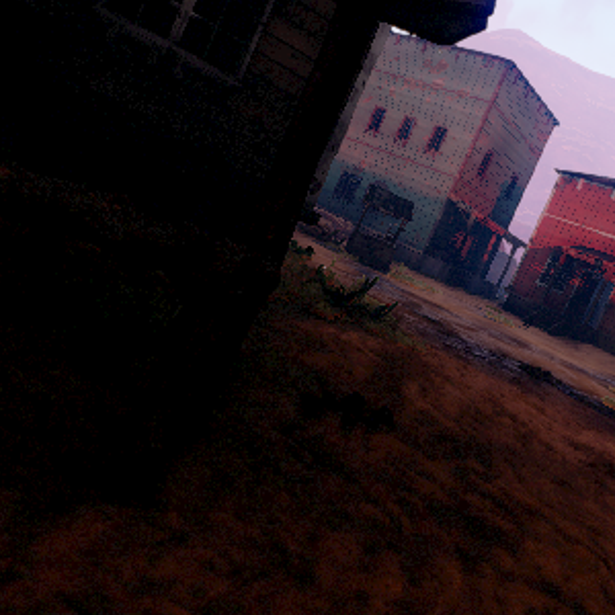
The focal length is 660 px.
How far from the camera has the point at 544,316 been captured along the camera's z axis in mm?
26289

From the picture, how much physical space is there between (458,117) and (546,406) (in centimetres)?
2660

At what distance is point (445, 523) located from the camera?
3.15 meters

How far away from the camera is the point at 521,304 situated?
29994mm

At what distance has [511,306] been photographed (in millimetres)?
30362

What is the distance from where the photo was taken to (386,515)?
118 inches

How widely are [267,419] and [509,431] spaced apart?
2.98m

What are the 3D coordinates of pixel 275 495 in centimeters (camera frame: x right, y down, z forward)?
(-11, 75, 272)

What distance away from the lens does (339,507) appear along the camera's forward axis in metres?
2.86

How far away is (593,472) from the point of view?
5.37m

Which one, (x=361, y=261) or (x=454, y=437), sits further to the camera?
(x=361, y=261)

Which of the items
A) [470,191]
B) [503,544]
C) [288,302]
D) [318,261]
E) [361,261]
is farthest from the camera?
[470,191]

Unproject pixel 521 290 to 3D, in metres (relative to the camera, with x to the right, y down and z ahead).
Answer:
(10.27, -0.84, 29.99)

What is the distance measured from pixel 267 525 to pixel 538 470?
2978mm

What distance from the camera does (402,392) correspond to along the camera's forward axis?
5.34 meters

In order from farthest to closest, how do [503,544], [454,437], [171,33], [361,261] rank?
[361,261]
[171,33]
[454,437]
[503,544]

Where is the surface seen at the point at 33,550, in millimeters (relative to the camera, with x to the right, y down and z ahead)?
(-706, 639, 1871)

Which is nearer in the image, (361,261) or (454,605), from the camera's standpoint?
(454,605)

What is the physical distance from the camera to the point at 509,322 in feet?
59.9

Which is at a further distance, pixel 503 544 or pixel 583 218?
pixel 583 218

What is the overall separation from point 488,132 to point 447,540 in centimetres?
3154

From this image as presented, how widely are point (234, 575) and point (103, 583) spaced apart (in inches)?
16.4

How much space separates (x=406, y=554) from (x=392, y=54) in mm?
35356
